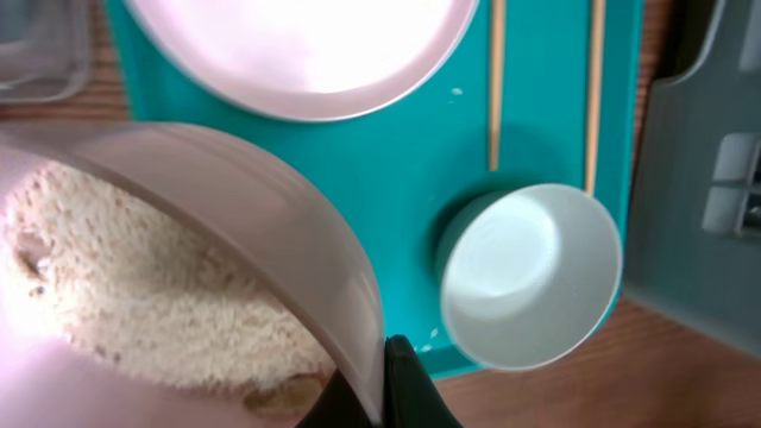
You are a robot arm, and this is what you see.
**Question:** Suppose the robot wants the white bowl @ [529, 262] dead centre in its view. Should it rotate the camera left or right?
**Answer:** right

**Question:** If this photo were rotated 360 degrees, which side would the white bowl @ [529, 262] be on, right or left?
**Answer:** right

